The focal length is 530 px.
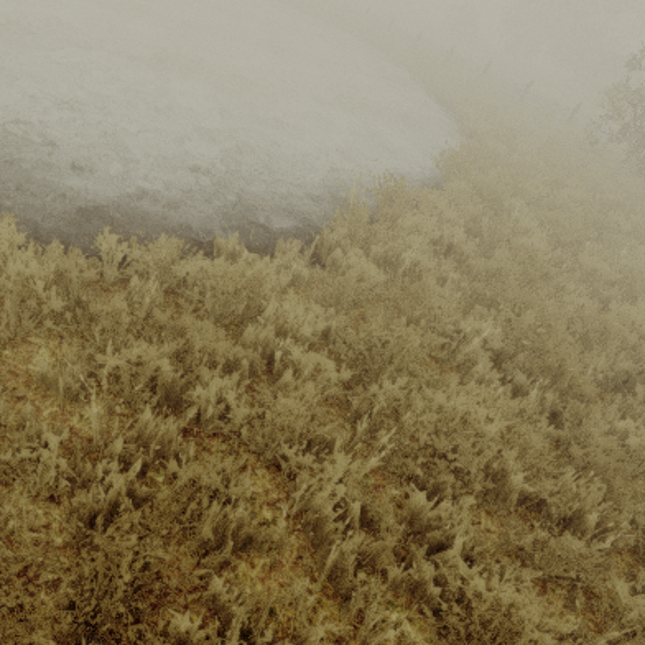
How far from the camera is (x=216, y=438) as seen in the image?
3.66m

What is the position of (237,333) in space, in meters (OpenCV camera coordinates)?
(-0.76, 0.08, 4.57)

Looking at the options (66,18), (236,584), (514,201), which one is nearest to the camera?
(236,584)

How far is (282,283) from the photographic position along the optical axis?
471 centimetres

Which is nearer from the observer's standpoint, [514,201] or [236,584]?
[236,584]

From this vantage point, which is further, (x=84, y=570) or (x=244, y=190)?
(x=244, y=190)

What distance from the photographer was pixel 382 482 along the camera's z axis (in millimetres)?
3996

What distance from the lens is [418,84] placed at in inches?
811

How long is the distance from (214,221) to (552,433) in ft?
13.2

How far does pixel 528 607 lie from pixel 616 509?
1.80 meters

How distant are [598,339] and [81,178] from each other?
6.20 metres

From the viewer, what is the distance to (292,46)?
18.9 meters

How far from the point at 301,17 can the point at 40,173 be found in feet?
84.9

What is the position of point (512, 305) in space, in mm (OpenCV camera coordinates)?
(1929, -217, 5833)

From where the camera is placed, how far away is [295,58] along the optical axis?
17.2 metres

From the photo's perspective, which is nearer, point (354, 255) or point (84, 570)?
point (84, 570)

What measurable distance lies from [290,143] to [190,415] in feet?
24.4

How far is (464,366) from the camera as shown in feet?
17.5

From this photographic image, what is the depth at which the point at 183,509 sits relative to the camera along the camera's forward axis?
299 cm

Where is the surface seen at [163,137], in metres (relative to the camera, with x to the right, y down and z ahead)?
(-2.49, -2.90, 7.72)

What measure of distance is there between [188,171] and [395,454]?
490 centimetres

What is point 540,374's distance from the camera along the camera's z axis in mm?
5661

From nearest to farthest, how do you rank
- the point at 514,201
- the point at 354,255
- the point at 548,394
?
the point at 548,394 < the point at 354,255 < the point at 514,201
